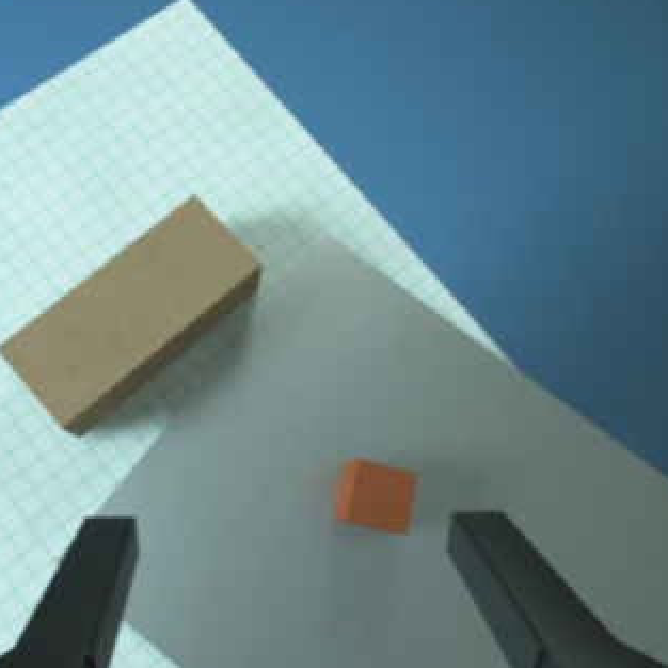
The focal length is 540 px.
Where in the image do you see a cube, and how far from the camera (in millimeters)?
(376, 496), 347 millimeters

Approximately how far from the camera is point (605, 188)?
1.448 m

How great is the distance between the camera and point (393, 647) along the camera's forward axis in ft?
1.168

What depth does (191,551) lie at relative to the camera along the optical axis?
1.135ft

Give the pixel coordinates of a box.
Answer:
[133,316]

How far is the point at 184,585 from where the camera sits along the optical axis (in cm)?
33.8

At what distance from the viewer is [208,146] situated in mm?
451

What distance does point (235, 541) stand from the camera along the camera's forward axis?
35.5cm

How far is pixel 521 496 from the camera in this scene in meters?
0.409
